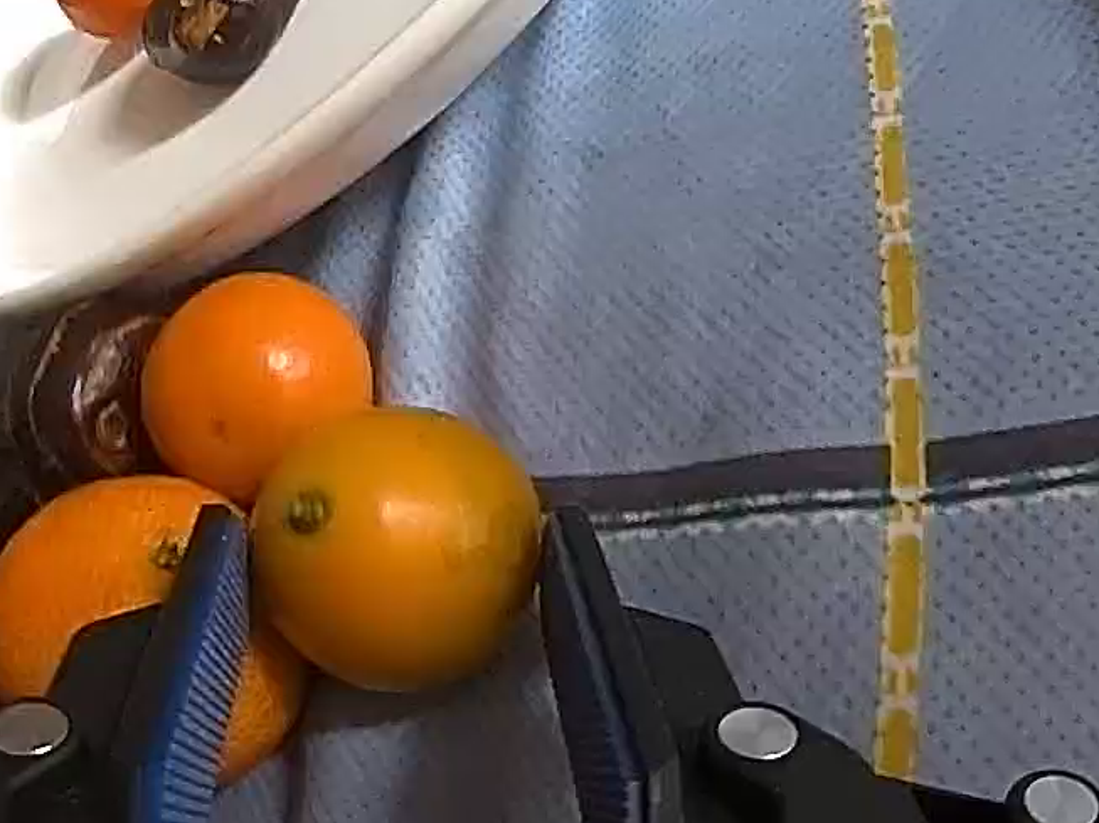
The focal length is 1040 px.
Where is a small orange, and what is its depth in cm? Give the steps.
Pixel: (254, 362)
Opposite edges: (157, 450), (335, 304)
Size in the image = sqrt((335 - 157)**2 + (450 - 304)**2) = 230 px
Physical size ~ 3.5 cm
Depth = focal length * physical size / size in the image = 1040 * 3.5 / 230 = 15.8 cm
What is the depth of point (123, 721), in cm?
8.0
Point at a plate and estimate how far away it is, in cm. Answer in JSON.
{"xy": [49, 165], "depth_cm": 27.3}
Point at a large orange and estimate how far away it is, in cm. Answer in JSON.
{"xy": [105, 552], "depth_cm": 12.9}
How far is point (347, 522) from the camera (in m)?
0.11
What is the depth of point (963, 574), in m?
0.10
